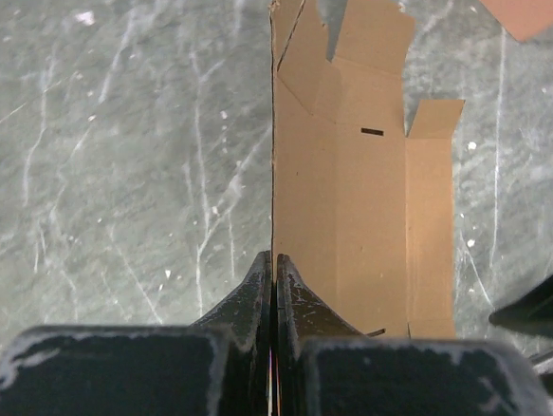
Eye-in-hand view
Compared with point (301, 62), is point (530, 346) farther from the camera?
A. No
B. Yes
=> B.
